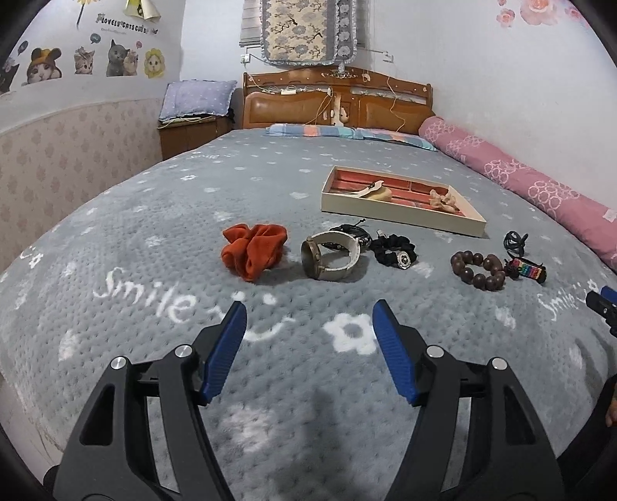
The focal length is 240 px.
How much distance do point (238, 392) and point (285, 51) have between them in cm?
231.3

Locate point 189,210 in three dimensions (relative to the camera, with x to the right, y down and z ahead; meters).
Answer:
(-0.218, -0.063, 0.395)

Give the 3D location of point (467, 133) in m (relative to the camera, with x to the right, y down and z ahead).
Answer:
(1.159, -0.815, 1.302)

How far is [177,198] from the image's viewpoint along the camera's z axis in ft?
1.474

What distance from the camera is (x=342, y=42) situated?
1481mm

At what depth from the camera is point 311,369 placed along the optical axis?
0.538ft

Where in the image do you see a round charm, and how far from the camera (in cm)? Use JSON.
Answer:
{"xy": [403, 260], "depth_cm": 28.9}

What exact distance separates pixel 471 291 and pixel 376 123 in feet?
6.476

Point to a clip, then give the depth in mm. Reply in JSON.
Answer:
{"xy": [373, 190], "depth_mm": 434}

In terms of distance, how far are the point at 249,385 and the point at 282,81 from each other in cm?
228.6

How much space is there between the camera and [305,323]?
0.661ft

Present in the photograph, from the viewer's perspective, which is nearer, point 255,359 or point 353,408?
point 353,408

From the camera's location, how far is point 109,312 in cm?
17.1

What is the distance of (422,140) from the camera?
1566 mm

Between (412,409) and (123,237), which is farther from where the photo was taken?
(123,237)

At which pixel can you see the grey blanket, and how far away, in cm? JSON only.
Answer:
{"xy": [127, 216], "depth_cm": 36.5}

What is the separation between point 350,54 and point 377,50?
37.1 cm

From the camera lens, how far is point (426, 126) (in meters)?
1.664

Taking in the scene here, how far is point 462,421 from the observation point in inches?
4.44

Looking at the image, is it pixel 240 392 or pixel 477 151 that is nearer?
pixel 240 392
